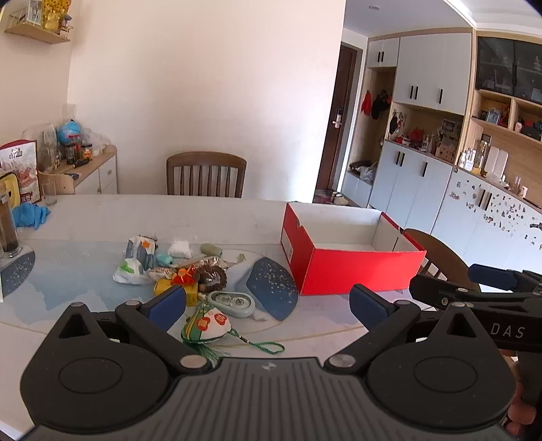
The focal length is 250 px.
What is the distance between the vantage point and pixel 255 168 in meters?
1.554

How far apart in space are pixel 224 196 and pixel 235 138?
1.167ft

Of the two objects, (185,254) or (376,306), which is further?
(185,254)

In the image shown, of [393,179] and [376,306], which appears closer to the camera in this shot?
[376,306]

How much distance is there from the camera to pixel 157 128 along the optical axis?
1248 millimetres

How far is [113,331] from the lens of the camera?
0.259ft

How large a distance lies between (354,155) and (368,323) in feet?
11.178

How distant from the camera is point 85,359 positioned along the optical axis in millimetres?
47

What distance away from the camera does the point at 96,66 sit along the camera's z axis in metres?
0.936

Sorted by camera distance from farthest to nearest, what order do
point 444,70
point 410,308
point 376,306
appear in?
point 444,70 → point 376,306 → point 410,308

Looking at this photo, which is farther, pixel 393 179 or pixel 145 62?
pixel 393 179

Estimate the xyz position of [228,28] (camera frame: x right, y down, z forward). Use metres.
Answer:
(-0.233, -1.113, 1.079)

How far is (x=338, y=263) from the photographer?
0.464 meters

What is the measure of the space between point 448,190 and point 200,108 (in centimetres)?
198.4

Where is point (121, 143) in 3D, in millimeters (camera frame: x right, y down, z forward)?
(-851, -482, 1210)

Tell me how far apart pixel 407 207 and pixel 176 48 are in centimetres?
231.6

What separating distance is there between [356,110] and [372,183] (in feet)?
3.302

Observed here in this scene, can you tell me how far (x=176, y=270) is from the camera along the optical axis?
1.446 ft

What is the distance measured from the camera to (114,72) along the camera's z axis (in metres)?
1.000

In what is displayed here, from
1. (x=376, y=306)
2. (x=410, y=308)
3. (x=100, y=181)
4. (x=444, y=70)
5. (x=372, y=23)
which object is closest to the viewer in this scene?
(x=410, y=308)

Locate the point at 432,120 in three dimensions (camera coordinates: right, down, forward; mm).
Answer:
(1726, -1131, 2093)

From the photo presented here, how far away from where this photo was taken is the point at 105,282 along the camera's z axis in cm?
40.6

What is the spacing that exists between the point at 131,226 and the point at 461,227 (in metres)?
2.167
